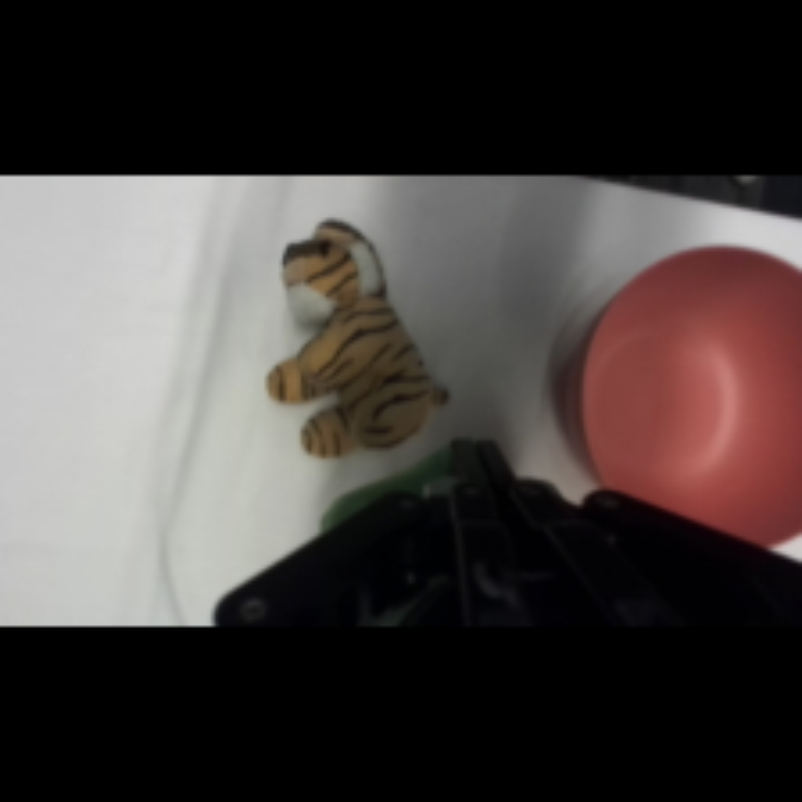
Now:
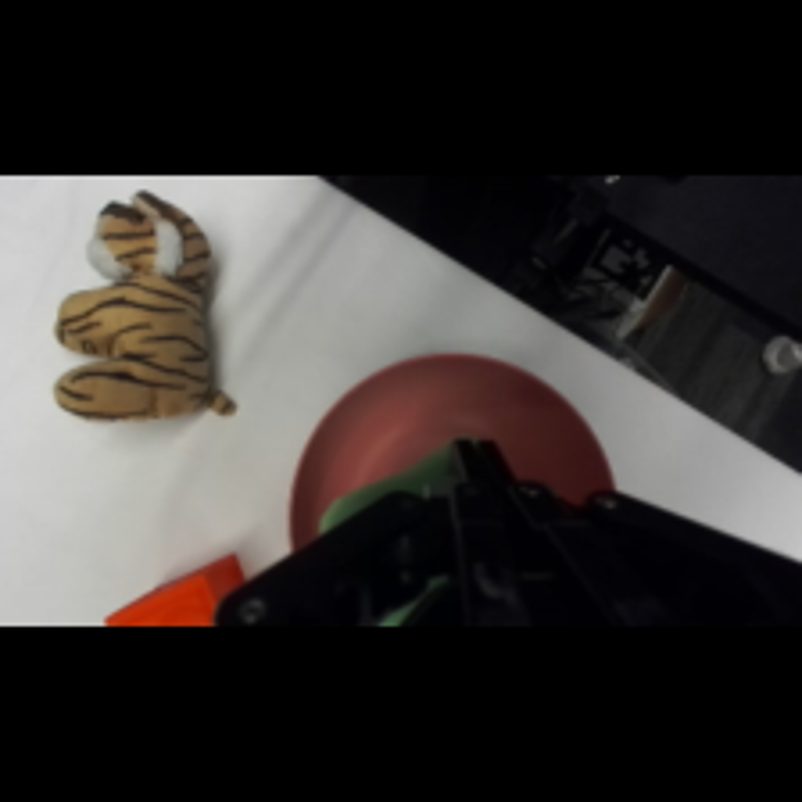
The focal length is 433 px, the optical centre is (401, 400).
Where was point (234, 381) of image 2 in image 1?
[438, 370]
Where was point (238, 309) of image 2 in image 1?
[411, 304]
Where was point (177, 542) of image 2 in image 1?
hidden
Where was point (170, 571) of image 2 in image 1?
hidden
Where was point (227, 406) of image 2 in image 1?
[443, 396]
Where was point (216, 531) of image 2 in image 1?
hidden
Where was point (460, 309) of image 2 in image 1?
[607, 222]
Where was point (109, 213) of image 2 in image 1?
[295, 256]
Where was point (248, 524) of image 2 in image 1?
hidden
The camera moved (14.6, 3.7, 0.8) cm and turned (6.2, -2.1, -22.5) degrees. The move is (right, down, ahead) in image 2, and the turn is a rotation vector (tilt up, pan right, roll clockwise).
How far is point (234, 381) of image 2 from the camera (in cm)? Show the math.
Match in image 1: (438, 370)
Lens distortion: small
Without the rotation = (438, 370) rotated by (-6.2, 2.1, 22.5) degrees = (453, 435)
Parallax in x = 453 - 234 = 219 px
Pixels from centre = 453 - 401 = 52 px
Depth = (focal length · move right - pixels from centre · move ahead) / parallax = (433 · 14.6 - 52 · 0.8) / 219 = (6321.8 - 41.6) / 219 = 6280.2 / 219 = 28.7 cm
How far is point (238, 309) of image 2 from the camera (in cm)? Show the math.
Match in image 1: (411, 304)
Lens distortion: small
Without the rotation = (411, 304) rotated by (-6.2, 2.1, 22.5) degrees = (453, 365)
Parallax in x = 453 - 238 = 215 px
Pixels from centre = 453 - 401 = 52 px
Depth = (focal length · move right - pixels from centre · move ahead) / parallax = (433 · 14.6 - 52 · 0.8) / 215 = (6321.8 - 41.6) / 215 = 6280.2 / 215 = 29.2 cm
